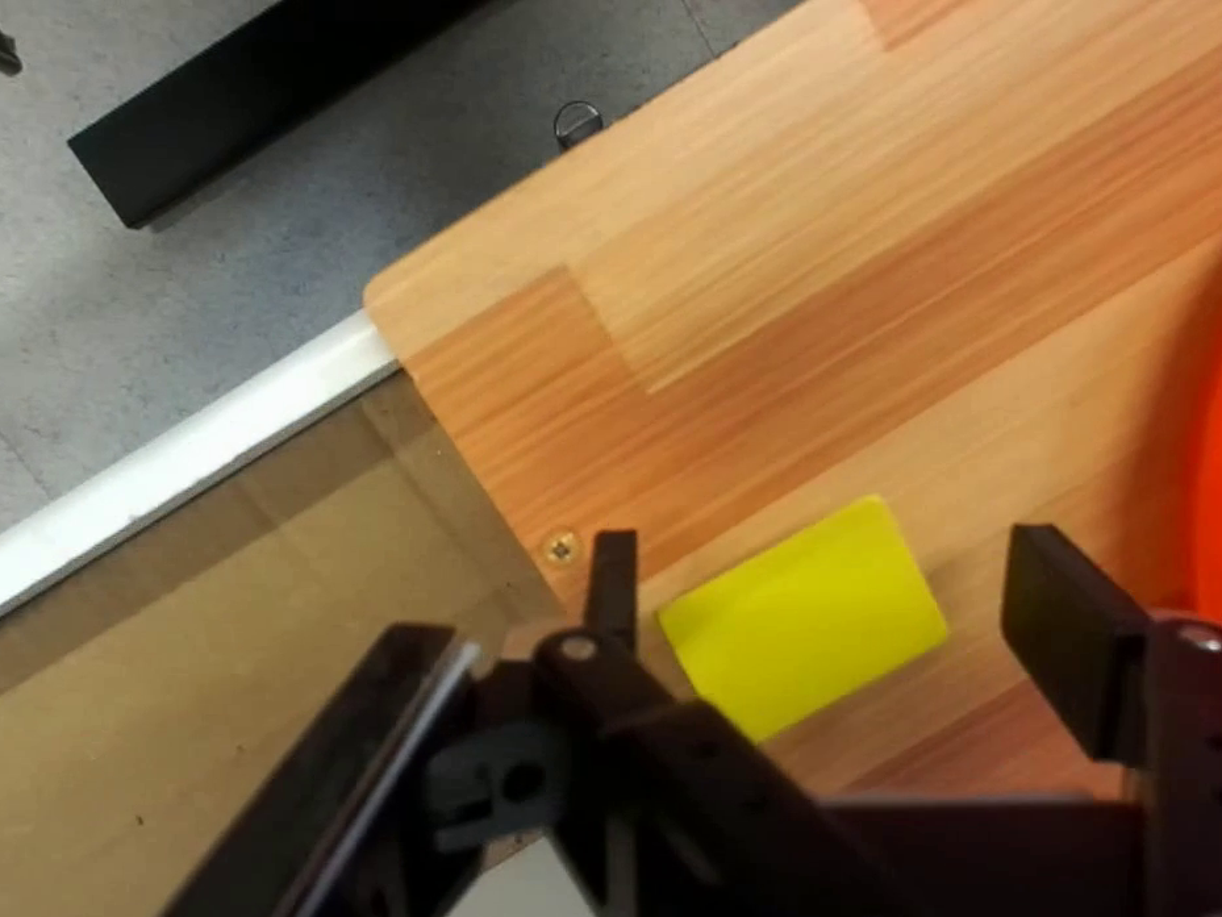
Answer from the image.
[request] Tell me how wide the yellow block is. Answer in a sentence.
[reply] Width-wise, the yellow block comes in at 0.034 metres.
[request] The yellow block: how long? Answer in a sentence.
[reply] End to end, the yellow block spans about 0.050 metres.
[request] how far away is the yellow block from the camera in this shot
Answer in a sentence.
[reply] The yellow block appears at a camera distance of 0.190 metres.
